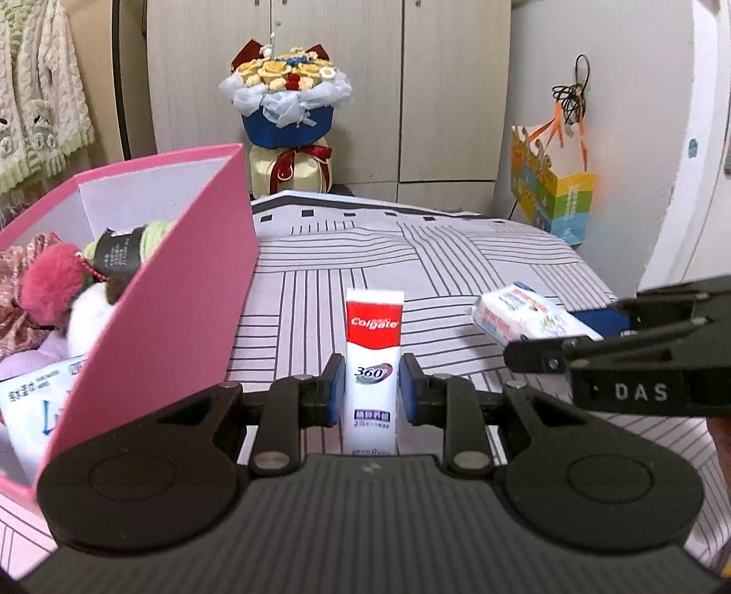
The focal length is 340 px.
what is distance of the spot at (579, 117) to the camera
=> 598 mm
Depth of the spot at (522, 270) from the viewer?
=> 333 mm
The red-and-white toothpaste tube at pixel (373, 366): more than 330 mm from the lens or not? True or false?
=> False
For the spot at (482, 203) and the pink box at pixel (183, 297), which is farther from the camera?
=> The spot at (482, 203)
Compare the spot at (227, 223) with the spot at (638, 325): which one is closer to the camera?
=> The spot at (638, 325)
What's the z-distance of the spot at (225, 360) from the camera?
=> 207 mm
